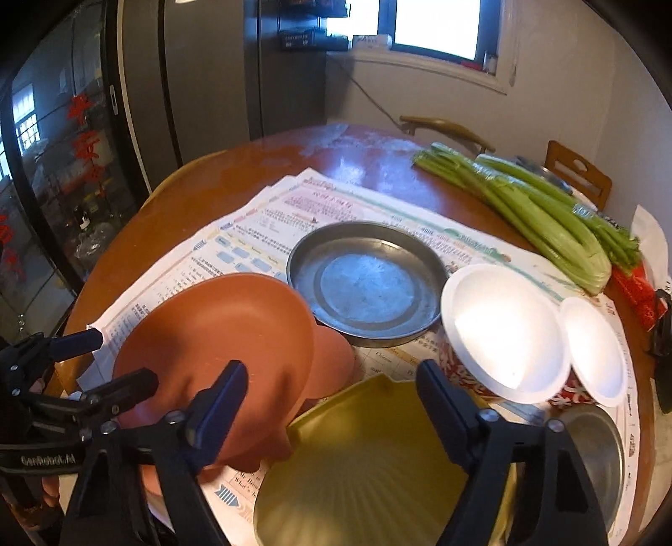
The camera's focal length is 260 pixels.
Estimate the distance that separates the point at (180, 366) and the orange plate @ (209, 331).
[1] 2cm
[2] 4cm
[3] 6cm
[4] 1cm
[2] 4cm
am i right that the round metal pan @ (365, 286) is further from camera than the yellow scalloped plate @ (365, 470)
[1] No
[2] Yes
[2] Yes
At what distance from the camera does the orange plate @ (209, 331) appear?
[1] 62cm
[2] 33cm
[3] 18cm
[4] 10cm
[3] 18cm
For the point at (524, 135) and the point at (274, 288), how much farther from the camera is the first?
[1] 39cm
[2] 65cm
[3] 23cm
[2] 65cm
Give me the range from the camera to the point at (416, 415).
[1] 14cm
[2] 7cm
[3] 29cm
[1] 14cm
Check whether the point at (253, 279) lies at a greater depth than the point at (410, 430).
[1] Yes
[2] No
[1] Yes
